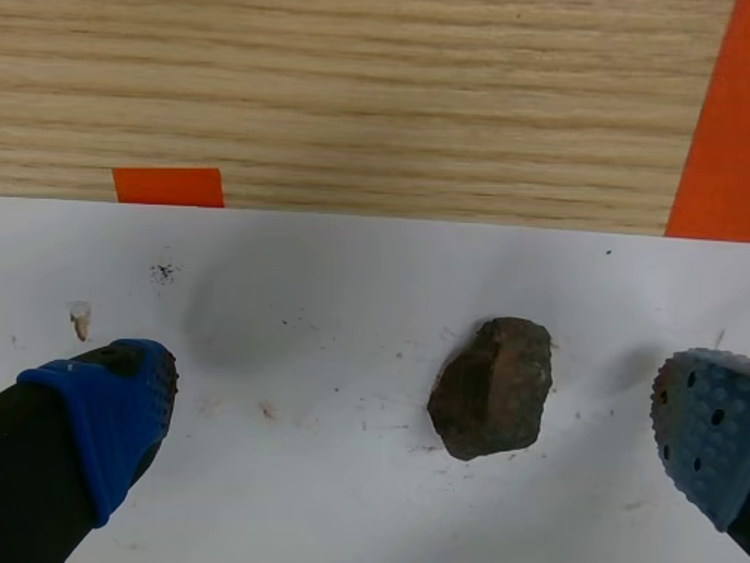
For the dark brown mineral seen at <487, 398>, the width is 21 mm.
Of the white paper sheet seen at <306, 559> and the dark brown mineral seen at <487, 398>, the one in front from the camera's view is the dark brown mineral.
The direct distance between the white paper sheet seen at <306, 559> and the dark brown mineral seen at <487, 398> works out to 70 mm.
